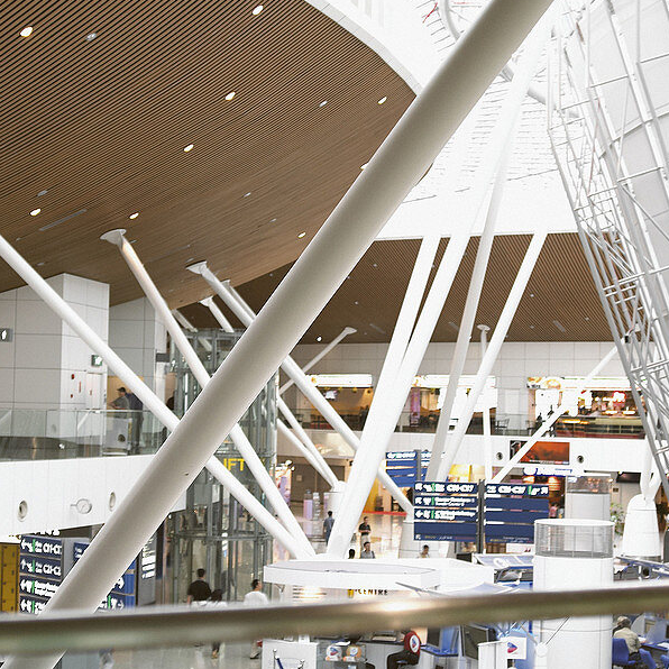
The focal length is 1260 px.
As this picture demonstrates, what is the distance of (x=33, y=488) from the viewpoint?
99.3 feet

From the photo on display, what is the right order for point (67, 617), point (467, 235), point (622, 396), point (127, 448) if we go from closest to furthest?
point (67, 617), point (467, 235), point (127, 448), point (622, 396)

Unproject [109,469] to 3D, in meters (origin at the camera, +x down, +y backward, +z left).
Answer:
(3.70, -34.46, 6.16)

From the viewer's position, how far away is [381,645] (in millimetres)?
3884

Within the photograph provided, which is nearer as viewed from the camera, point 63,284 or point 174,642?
point 174,642

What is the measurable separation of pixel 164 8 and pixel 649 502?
106ft

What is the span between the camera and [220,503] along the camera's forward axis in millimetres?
40848

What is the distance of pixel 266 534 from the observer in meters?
40.6

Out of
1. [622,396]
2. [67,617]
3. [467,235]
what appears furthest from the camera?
[622,396]

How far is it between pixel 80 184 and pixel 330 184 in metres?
13.0

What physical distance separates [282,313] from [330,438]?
69.0m

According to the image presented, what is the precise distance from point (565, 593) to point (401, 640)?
157 centimetres

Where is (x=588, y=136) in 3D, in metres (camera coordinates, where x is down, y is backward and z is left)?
(-5.38, -34.45, -6.91)

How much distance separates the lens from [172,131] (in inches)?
1166

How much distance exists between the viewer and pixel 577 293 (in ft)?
216

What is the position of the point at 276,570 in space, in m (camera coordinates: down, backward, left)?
(4.28, -22.76, 1.05)

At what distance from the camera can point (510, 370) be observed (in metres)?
74.5

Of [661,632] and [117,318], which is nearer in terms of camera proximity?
[661,632]

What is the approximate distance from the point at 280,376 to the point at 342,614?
229 feet

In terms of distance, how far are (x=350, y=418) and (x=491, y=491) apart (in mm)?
44348

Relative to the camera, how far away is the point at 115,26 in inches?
879

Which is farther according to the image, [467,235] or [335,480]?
[335,480]

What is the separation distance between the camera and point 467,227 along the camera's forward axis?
29474mm
